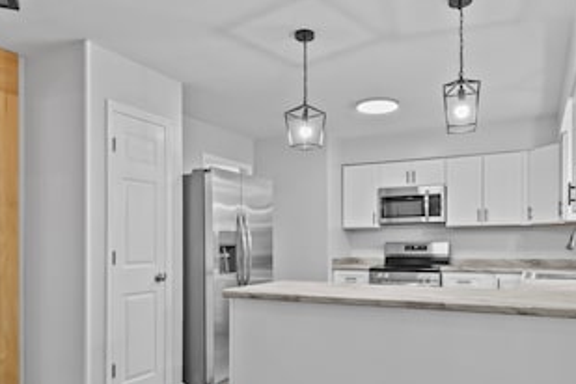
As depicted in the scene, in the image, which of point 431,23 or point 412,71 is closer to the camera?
point 431,23

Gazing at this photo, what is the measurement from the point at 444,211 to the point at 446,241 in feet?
1.41

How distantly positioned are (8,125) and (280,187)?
334 centimetres

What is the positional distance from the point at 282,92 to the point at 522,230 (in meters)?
3.02

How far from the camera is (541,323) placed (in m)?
2.05

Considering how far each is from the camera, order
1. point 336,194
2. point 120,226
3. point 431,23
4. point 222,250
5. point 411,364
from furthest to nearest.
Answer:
point 336,194 → point 222,250 → point 120,226 → point 431,23 → point 411,364

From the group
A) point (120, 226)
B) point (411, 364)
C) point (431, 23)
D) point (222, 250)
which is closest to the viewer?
point (411, 364)

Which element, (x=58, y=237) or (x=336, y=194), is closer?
(x=58, y=237)

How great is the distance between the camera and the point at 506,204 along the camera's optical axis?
5269 millimetres

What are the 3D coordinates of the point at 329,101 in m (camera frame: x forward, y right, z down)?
(4.62, 0.37, -0.80)

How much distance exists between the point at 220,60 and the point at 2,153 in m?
1.54

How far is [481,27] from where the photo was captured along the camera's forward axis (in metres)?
2.99

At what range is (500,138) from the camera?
5425 mm

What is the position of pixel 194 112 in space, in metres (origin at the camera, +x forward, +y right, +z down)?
(5.08, -0.89, -0.76)

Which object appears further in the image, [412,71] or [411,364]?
[412,71]

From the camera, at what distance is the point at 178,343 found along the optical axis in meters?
3.94

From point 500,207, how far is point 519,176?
1.22 feet

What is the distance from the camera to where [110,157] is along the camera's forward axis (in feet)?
11.2

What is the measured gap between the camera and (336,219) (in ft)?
20.2

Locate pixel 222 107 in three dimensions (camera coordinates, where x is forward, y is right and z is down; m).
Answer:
(4.88, -0.59, -0.78)

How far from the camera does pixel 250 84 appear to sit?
164 inches

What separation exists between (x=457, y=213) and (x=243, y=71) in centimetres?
294

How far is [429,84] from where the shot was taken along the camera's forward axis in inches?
163
